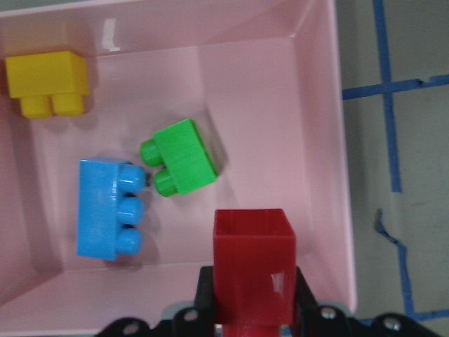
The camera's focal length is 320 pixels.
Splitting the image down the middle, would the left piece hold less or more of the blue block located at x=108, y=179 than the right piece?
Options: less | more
more

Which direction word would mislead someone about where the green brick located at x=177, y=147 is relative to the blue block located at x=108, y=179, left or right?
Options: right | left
left

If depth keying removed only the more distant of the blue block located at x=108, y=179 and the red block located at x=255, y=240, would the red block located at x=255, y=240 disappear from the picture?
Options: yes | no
no

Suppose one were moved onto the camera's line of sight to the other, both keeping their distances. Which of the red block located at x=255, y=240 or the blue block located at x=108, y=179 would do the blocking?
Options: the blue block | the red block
the red block

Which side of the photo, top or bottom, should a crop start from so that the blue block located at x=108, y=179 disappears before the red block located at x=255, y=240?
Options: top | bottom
top

